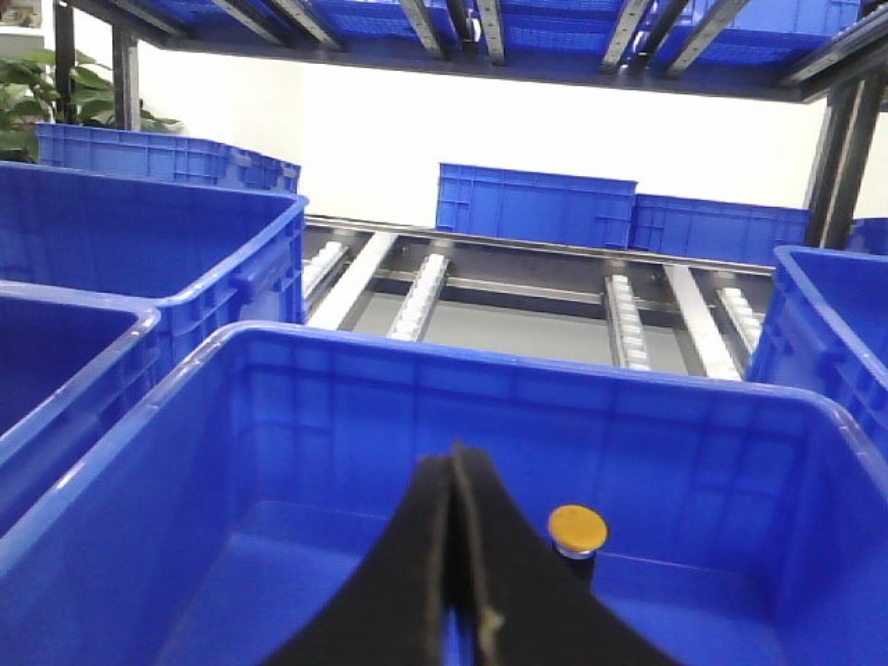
<question>A puck slides from the deep bright-blue ribbed plastic crate at x=78, y=353 horizontally toward the left border of the image. Will it go over the image's central vertical line?</question>
<answer>no</answer>
<question>What sign is the deep bright-blue ribbed plastic crate at x=78, y=353's horizontal offset from centre if leftward counts as positive, positive or negative?</question>
<answer>positive</answer>
